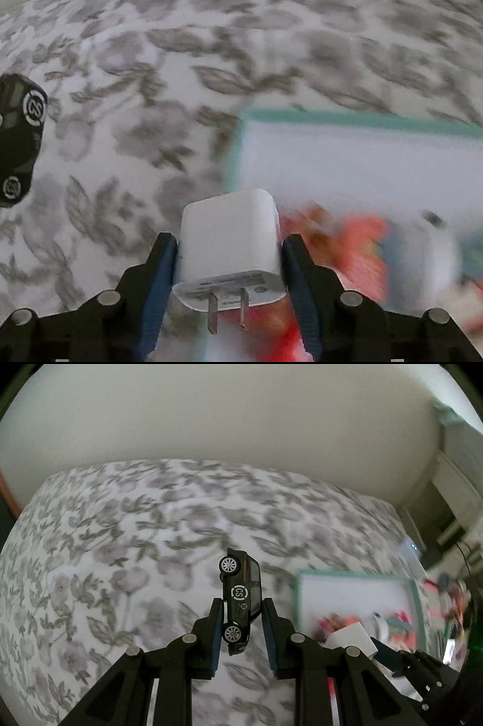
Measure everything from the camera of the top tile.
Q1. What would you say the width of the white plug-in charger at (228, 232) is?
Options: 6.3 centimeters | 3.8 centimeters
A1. 3.8 centimeters

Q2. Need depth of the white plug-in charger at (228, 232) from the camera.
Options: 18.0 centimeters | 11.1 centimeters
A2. 11.1 centimeters

